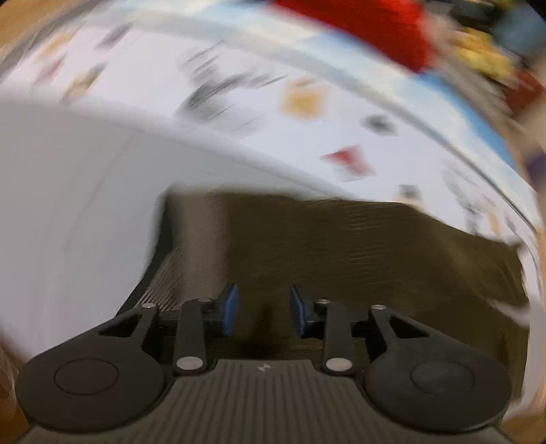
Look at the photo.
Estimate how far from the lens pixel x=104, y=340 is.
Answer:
Approx. 6.2 centimeters
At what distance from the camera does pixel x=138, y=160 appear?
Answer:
Approx. 28.9 centimeters
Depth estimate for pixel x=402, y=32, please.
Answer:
Approx. 51.4 centimeters
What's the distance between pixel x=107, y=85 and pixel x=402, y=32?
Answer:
Approx. 79.6 centimeters
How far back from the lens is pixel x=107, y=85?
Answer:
Approx. 31.9 centimeters
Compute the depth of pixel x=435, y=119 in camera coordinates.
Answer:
Approx. 57.9 centimeters
